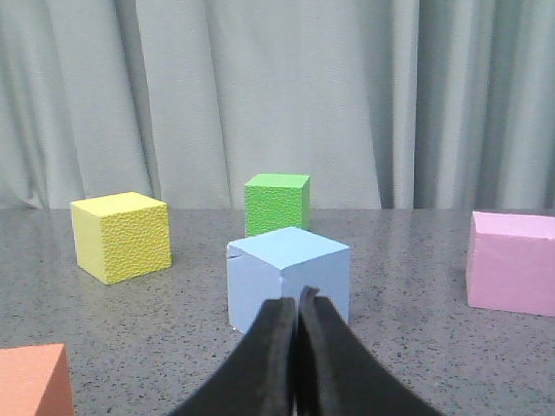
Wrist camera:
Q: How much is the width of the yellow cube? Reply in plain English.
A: Close to 8.2 centimeters.
